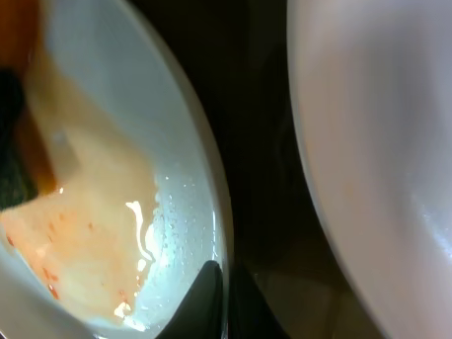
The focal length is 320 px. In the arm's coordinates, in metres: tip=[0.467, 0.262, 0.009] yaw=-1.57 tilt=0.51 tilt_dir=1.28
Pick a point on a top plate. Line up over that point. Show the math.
Top plate: pixel (412, 52)
Where the gripper would land: (239, 259)
Gap right in the image ≈ 0.040 m
Gap up in the image ≈ 0.063 m
Image right, in the arm's axes = (cos(yaw), sin(yaw)) = (cos(-1.57), sin(-1.57)) = (0.001, -1.000)
Image up, in the arm's axes = (-sin(yaw), cos(yaw)) = (1.000, 0.001)
Move = gap right × image right + gap up × image up = 0.040 × (0.001, -1.000) + 0.063 × (1.000, 0.001) = (0.063, -0.040) m
New position = tip + move = (0.467, 0.262) + (0.063, -0.040) = (0.530, 0.222) m
Distance to move = √(0.063² + (-0.040)²) = 0.075 m
Lined up before moving (within 0.02 m)? 0.075 ≥ 0.02, so no
